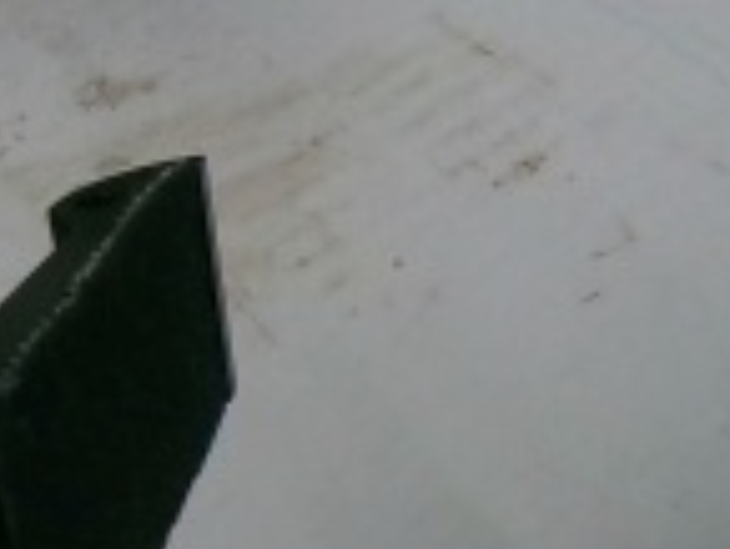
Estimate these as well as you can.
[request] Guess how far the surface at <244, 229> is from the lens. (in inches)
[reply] 10.5 inches
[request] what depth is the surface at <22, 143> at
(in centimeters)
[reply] 29.9 centimeters
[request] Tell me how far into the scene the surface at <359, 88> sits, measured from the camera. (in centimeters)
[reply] 29.7 centimeters
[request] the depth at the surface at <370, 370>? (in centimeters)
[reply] 23.1 centimeters
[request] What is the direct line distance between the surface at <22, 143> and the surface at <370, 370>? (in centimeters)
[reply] 12.4 centimeters
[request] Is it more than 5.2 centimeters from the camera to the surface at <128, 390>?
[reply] Yes
